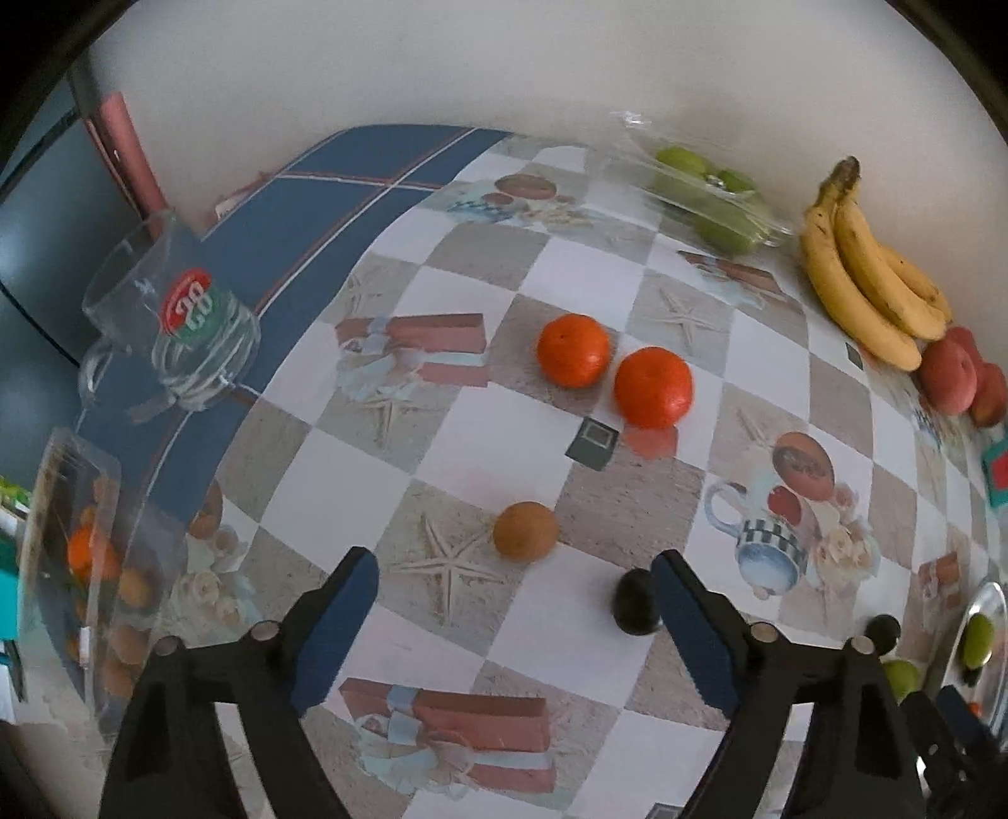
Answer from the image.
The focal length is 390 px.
How wide does the hand have to open to take the tan round fruit @ 526,530?

Roughly 26 millimetres.

